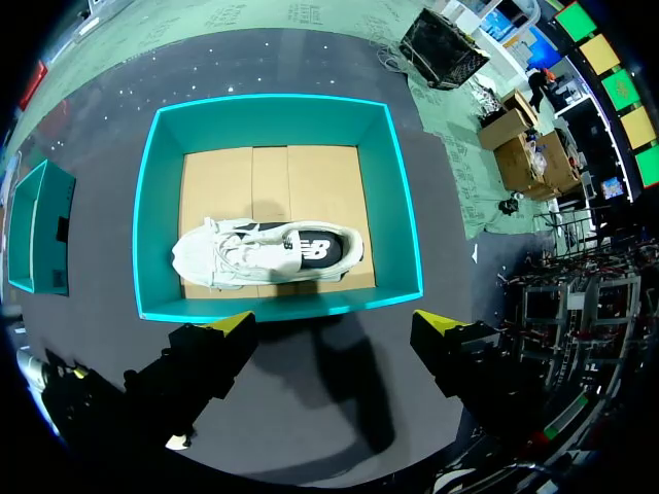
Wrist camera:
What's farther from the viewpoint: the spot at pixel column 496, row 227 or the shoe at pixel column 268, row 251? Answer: spot at pixel column 496, row 227
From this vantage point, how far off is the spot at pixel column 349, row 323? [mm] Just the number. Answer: 376
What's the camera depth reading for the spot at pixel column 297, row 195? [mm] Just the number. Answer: 382
